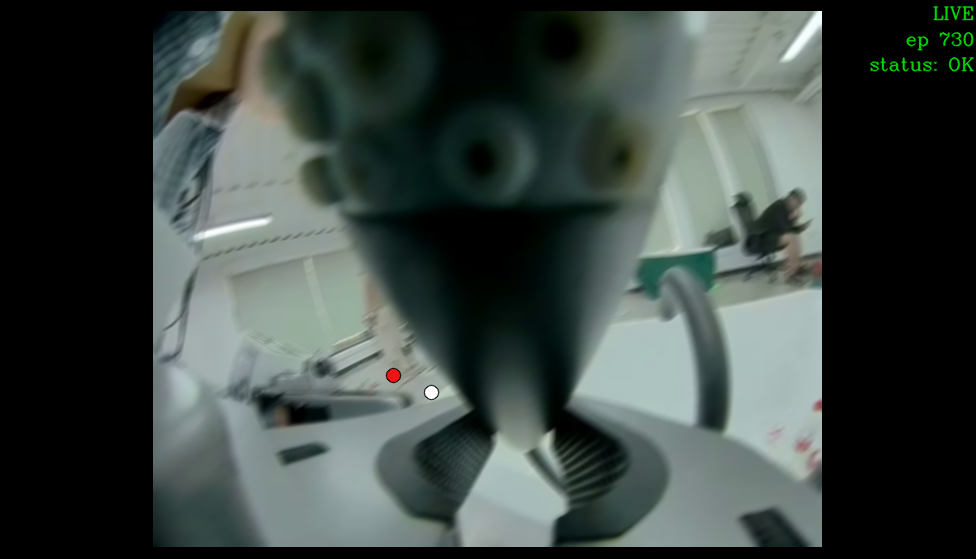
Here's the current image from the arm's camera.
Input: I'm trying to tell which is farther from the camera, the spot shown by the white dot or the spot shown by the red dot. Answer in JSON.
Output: {"estimate": "spot shown by the red dot"}
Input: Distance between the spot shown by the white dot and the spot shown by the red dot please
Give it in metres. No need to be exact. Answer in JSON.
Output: {"estimate_m": 1.1}
